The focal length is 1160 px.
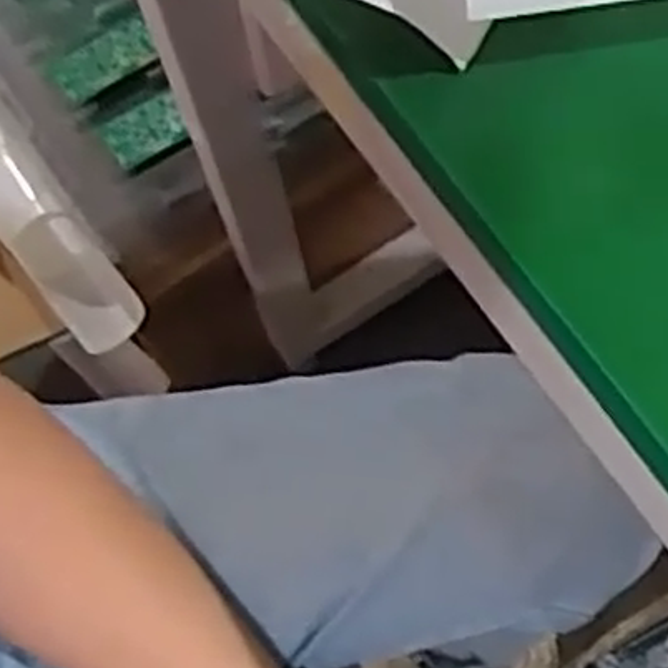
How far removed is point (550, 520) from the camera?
0.490 m

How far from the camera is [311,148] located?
90.8cm

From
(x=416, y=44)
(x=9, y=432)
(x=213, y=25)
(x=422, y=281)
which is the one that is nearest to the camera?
(x=416, y=44)

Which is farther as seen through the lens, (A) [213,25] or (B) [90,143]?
(B) [90,143]

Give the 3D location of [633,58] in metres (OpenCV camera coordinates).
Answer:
(0.088, -0.081, 0.342)

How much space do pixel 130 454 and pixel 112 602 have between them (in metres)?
0.079

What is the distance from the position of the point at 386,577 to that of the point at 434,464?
0.054 m

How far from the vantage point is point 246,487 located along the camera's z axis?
503 millimetres

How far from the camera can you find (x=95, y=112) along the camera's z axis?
0.886 meters

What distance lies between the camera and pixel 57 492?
0.447m

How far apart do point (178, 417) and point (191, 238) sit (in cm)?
39.1

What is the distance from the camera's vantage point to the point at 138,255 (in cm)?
88.9

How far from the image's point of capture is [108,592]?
1.473 feet

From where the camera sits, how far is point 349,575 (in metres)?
0.497

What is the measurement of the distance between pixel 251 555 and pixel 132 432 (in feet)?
0.253

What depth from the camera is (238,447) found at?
1.673 ft

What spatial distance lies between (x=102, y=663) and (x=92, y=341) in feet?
1.554

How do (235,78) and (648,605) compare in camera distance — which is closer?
(235,78)

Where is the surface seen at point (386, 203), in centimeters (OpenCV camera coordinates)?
(4.6, -11.3, 102.8)

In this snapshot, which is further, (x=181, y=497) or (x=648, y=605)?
(x=648, y=605)

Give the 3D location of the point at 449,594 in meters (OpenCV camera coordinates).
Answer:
(0.052, 0.117, 0.514)

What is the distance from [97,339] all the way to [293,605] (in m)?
0.450

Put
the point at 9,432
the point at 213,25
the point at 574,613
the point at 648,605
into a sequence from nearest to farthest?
the point at 9,432, the point at 574,613, the point at 213,25, the point at 648,605
